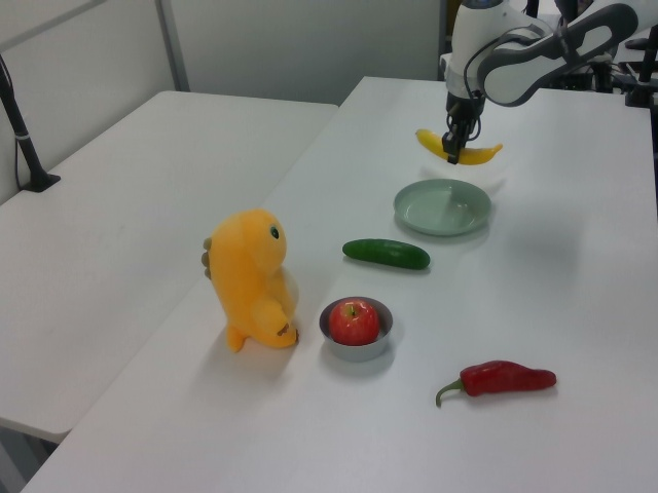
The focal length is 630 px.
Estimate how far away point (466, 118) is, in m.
1.231
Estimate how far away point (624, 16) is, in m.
0.913
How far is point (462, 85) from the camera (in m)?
1.172
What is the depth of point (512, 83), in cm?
102.6
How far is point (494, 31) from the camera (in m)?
1.087
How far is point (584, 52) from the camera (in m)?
0.962
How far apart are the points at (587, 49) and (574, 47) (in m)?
0.020
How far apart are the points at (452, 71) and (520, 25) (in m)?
0.146
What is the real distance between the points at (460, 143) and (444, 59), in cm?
17.3
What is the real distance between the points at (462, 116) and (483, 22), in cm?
20.3
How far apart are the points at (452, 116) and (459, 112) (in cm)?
1.9
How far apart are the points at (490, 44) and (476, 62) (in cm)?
4.0
